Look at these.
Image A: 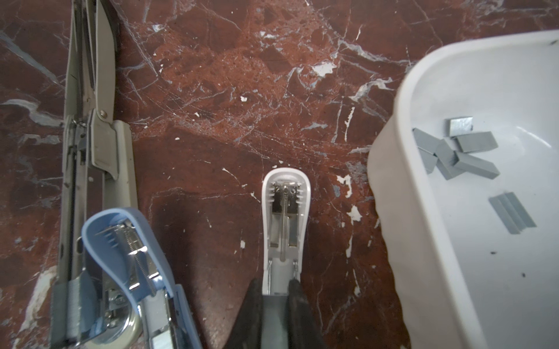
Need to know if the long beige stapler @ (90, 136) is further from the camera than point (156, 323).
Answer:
Yes
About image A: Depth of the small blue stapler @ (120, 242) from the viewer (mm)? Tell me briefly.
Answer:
It's roughly 116mm from the lens.
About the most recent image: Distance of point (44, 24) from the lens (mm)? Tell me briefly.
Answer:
It's roughly 207mm from the lens.
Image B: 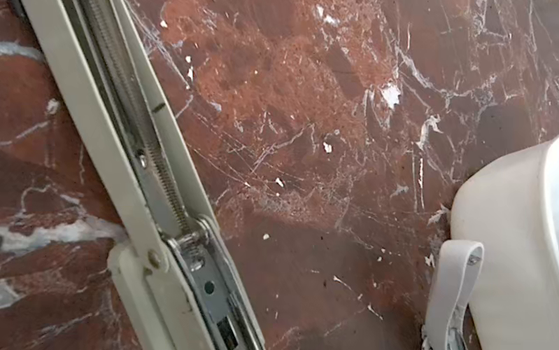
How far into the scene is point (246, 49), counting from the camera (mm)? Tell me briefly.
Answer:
Point (246, 49) sits about 218mm away.
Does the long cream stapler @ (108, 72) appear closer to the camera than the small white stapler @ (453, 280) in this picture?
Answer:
Yes
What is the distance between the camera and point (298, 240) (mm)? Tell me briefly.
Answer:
It's about 219mm away.
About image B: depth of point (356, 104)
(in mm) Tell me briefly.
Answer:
Approximately 273mm.
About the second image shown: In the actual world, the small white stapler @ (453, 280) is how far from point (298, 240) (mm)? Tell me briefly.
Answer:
90mm or so.
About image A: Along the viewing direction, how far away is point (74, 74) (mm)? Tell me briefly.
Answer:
154mm from the camera.
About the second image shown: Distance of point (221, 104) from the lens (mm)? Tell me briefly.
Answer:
Depth: 202mm.
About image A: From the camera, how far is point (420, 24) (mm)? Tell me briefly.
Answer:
193mm from the camera.
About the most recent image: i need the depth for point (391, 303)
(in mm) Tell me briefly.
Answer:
It's 261mm away.
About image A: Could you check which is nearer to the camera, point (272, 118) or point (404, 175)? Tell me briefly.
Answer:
Point (404, 175) is in front.
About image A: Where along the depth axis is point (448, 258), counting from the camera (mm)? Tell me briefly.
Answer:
Roughly 71mm.
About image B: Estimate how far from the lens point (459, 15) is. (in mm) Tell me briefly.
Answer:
Estimated at 401mm.
